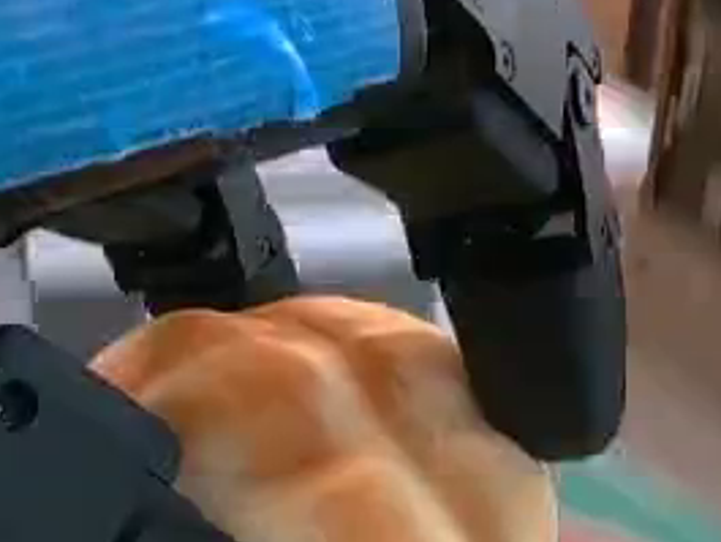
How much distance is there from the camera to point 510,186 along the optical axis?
13.3 cm

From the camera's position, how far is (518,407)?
152mm

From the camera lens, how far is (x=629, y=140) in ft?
3.184

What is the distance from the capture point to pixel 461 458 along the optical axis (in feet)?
0.483

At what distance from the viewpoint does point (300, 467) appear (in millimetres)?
122

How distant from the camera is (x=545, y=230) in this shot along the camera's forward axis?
0.455 ft

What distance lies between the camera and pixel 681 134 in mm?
2950

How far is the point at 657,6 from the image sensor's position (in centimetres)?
281.5
